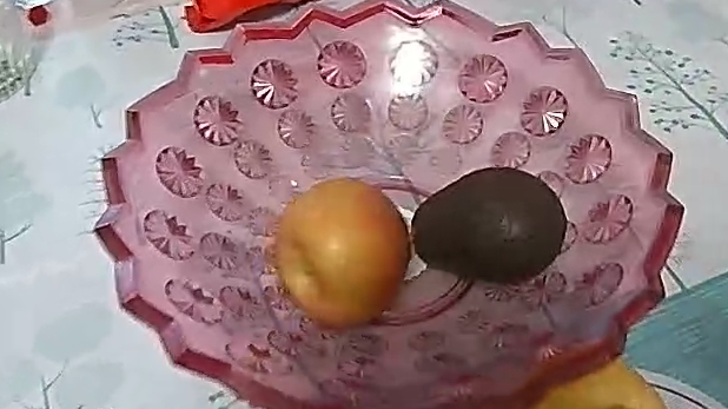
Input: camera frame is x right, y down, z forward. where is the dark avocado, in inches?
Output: (1.8, -0.1, 13.0)
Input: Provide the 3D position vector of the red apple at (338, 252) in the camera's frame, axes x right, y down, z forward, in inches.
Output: (-1.0, 0.4, 12.9)
